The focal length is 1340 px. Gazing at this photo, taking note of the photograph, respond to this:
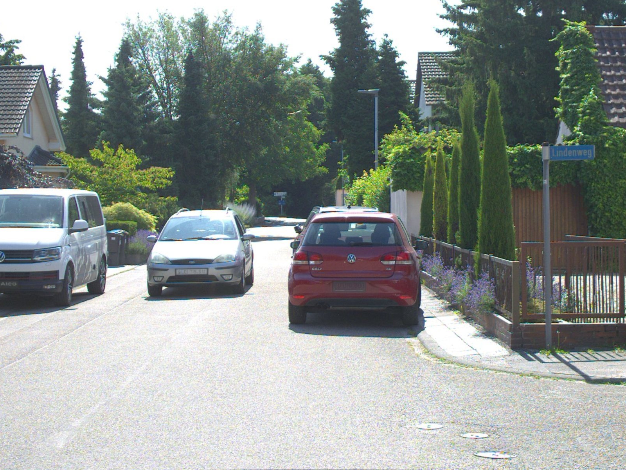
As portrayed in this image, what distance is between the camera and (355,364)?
44.1ft

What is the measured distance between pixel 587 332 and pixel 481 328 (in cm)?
275

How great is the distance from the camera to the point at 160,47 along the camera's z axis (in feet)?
217

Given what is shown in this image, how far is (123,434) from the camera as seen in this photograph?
9.39 meters

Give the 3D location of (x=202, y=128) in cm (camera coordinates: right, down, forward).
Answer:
(-517, -495, 6295)

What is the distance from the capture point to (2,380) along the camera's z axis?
41.3 feet

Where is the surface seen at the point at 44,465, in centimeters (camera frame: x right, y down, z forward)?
(-164, 140, 820)

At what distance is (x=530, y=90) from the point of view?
53.2 m

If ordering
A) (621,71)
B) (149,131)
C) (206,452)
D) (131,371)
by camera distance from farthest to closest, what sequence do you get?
(149,131)
(621,71)
(131,371)
(206,452)

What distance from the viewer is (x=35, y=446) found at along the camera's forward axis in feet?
28.9

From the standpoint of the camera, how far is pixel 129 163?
4885 centimetres

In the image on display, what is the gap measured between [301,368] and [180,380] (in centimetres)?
137

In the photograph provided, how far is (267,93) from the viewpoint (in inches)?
2603

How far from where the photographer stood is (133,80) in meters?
59.5

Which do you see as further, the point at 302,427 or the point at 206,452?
the point at 302,427

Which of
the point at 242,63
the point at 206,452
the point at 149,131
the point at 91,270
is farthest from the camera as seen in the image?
the point at 242,63

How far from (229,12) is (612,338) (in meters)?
53.5

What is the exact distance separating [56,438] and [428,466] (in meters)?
2.66

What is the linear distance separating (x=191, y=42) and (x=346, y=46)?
838 centimetres

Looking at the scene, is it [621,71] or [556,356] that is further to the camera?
[621,71]

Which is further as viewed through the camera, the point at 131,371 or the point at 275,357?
the point at 275,357

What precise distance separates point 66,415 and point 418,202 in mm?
19769

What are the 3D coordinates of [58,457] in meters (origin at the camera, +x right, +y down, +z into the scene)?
(-1.60, 1.39, 8.45)
